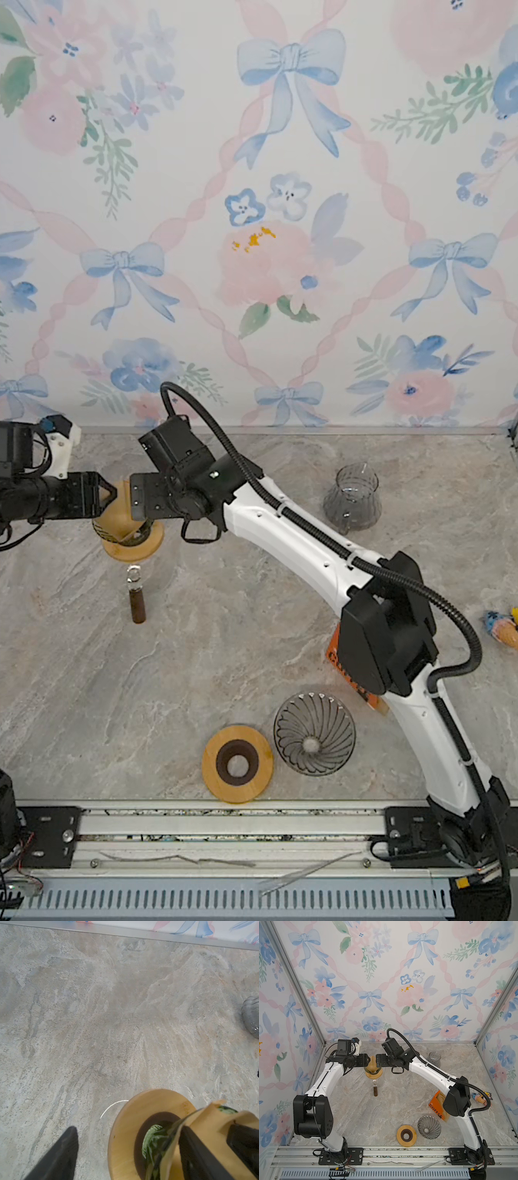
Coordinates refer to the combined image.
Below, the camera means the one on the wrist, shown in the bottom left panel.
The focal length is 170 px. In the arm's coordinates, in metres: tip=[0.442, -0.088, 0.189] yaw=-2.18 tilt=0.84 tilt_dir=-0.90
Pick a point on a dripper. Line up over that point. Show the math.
Dripper: at (126, 1139)
Going straight down, the gripper lands at: (92, 1113)
Error right in the picture ≈ 0.015 m
Error up in the picture ≈ -0.013 m
Picture right, in the arm's axes = (cos(yaw), sin(yaw)) = (cos(-2.18), sin(-2.18)) = (-0.572, -0.820)
Picture up, in the arm's axes = (-sin(yaw), cos(yaw)) = (0.820, -0.572)
Move = error right × picture right + error up × picture up = 0.015 × (-0.572, -0.820) + (-0.013) × (0.820, -0.572) = (-0.019, -0.005) m
Target = tip + move = (0.442, -0.088) + (-0.019, -0.005) = (0.423, -0.093) m
Distance to move = √((-0.019)² + (-0.005)²) = 0.01965 m
Already lined up (within 0.02 m)? 0.01965 < 0.02, so yes
